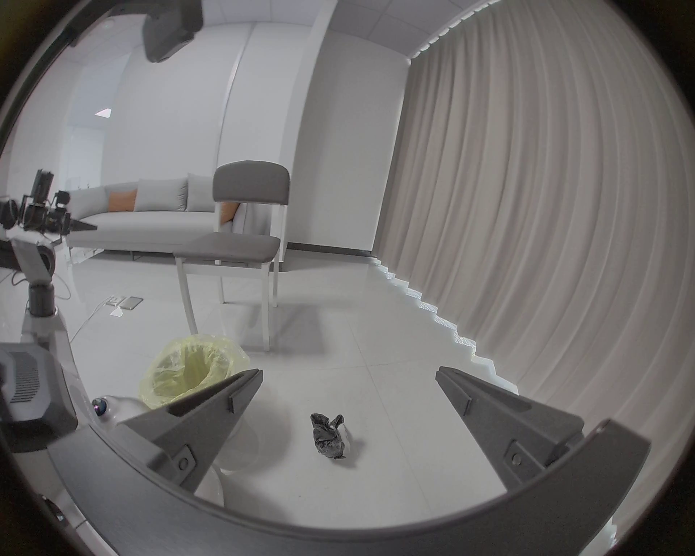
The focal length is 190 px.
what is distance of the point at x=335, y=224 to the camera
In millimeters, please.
About 2282 mm.
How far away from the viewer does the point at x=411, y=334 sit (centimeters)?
109.9 cm, roughly.
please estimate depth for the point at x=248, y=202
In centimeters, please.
I'd estimate 82.0 cm.
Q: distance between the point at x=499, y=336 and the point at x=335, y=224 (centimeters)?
Roughly 200.7 cm in a straight line.
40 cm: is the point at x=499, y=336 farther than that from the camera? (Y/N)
Y
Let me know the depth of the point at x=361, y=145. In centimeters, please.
195.0 cm from the camera.
